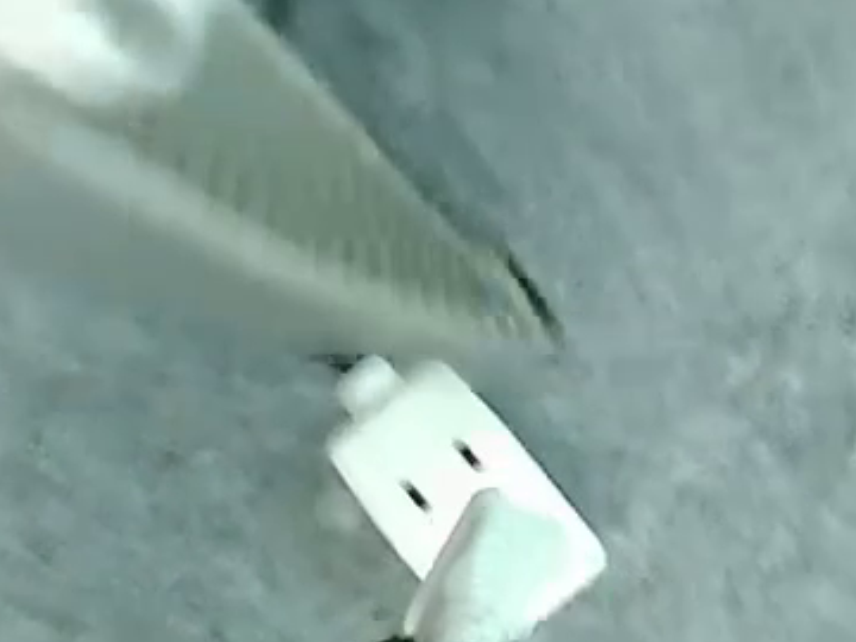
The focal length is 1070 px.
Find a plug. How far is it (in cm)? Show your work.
Position in the image: (422, 445)
Opposite edges: (389, 545), (514, 438)
Apparent size = √((514 − 389)² + (545 − 438)²) = 165 px
Real size ≈ 2.9 cm
Depth = focal length × real size ÷ apparent size = 1070 × 2.9 ÷ 165 = 18.8 cm
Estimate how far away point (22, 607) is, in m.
0.20
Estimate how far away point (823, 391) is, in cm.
22.1
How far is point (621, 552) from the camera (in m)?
0.21
